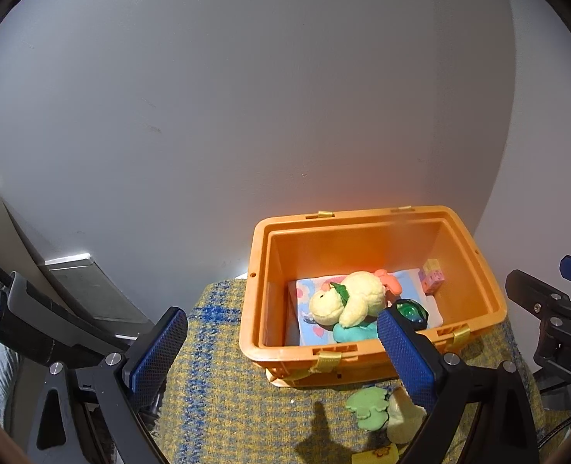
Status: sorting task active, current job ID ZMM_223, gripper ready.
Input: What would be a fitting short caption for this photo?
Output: Open bin of toys on a patterned mat
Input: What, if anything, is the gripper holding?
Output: The gripper isn't holding anything.
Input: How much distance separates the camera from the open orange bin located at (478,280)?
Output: 21.7cm.
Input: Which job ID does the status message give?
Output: The job ID is ZMM_223.
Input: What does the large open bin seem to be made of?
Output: Hard plastic
